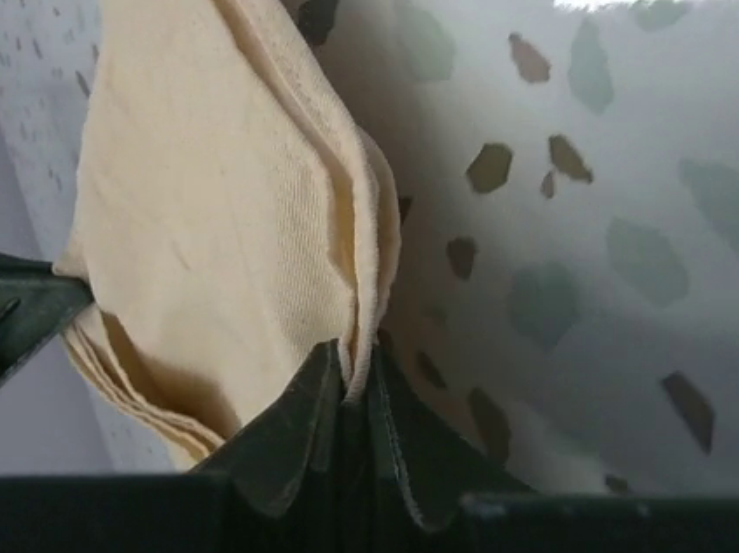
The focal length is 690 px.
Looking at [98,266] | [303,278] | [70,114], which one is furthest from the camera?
[70,114]

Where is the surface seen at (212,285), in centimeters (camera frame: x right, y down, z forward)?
(-5.2, 0.3, 22.7)

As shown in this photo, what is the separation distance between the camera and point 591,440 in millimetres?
132

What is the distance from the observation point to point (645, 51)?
3.79 inches

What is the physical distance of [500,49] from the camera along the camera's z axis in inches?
4.63

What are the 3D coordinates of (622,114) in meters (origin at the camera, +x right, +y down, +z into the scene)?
(0.038, -0.024, 0.103)

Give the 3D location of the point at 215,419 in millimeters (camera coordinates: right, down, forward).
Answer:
(-57, 53, 256)

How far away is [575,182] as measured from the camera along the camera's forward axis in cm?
11.4

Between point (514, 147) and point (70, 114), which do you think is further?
point (70, 114)

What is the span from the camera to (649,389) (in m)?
0.116

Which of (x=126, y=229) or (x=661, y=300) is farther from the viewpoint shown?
(x=126, y=229)

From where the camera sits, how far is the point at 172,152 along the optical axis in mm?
218

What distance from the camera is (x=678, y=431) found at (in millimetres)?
114

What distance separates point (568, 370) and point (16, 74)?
1.661ft

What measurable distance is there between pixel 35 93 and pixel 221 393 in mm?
324

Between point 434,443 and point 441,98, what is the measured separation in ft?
0.236

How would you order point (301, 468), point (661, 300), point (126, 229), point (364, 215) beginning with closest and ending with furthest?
1. point (301, 468)
2. point (661, 300)
3. point (364, 215)
4. point (126, 229)

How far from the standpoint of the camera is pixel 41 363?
2.577 ft

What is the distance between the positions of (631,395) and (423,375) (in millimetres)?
63

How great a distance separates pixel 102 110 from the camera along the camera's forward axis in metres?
0.250

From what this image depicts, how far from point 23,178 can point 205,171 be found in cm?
53.3

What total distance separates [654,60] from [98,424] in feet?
2.800

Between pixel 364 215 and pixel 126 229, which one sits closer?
pixel 364 215
